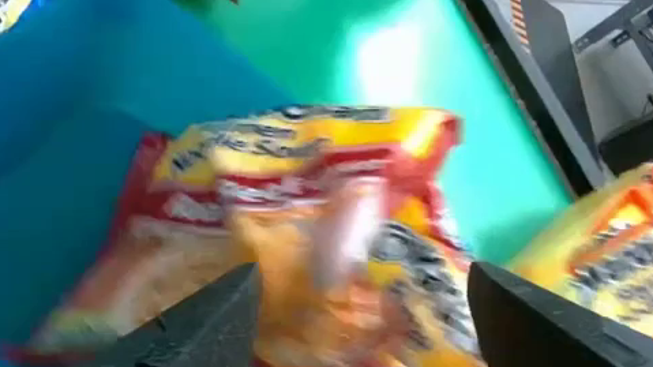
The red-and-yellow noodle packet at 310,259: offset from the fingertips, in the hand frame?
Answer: 16 millimeters left, 1 millimeter up, 11 millimeters forward
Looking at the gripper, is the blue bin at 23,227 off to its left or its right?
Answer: left
